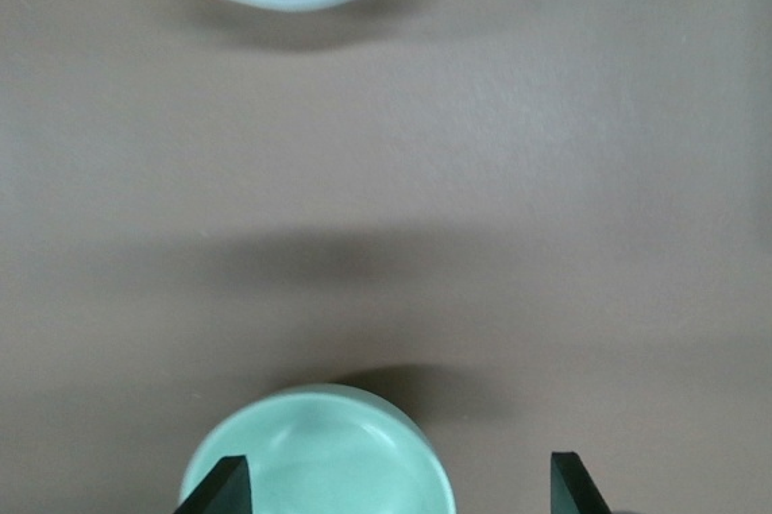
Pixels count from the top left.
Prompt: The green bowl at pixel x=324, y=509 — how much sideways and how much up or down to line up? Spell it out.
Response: two inches left, three inches down

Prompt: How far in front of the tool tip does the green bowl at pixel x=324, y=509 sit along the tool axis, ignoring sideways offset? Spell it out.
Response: five inches

